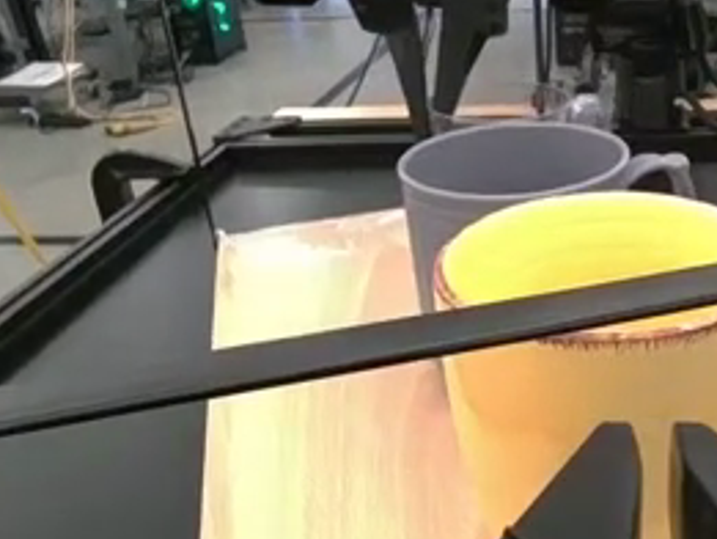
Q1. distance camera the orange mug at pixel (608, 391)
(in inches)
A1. 7.4in.

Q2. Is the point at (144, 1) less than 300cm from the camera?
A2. No.

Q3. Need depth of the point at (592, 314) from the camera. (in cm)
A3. 13.0cm.

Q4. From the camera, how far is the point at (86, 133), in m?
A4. 4.201m.

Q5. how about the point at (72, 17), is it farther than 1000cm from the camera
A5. No.

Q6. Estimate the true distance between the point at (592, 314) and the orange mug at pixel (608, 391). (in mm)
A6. 64mm.

